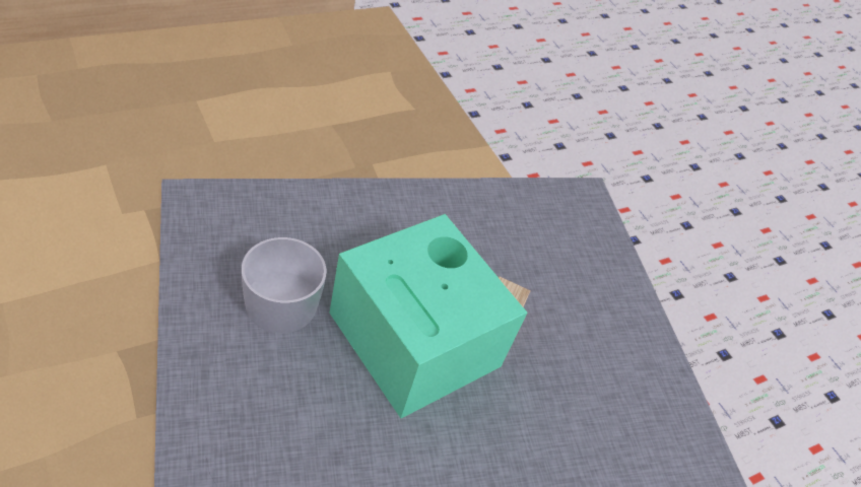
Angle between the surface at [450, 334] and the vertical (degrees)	90°
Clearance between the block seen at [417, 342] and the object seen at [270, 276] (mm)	7 mm
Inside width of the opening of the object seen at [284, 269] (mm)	54 mm
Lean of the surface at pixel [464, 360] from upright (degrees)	0°
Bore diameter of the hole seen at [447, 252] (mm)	28 mm
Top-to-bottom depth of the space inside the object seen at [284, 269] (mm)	34 mm
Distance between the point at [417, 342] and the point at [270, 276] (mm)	144 mm
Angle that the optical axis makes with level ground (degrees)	48°
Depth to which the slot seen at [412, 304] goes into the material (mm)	4 mm
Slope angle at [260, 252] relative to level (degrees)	87°
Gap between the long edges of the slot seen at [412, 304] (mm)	13 mm
